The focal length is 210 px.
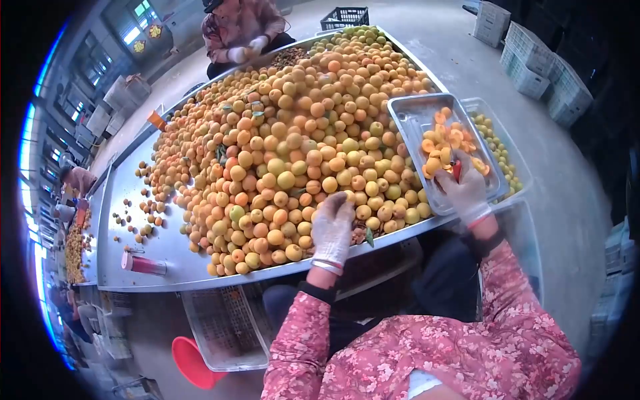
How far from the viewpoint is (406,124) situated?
1.752ft

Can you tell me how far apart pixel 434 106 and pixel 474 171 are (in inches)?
14.41

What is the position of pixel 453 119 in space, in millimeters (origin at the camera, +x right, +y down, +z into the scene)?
(383, -233, 531)

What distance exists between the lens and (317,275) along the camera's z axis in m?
0.320

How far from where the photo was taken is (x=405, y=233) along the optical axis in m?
0.452

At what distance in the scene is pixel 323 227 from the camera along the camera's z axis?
348 mm

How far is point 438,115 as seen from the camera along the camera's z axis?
0.525m

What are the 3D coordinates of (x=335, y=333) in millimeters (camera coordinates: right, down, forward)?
(16, 631, 767)

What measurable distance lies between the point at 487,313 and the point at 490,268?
10.6 cm

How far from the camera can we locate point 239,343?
2.564 feet

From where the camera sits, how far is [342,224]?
1.122ft

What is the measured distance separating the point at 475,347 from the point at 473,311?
0.881ft

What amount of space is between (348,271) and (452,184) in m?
0.520

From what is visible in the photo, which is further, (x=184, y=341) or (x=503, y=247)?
(x=184, y=341)

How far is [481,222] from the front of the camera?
272 millimetres

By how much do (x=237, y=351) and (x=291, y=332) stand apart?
0.815 metres

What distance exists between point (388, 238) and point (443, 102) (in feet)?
1.526

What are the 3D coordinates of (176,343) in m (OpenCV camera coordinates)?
(-0.744, 0.720, 0.553)

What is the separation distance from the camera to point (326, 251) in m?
0.327
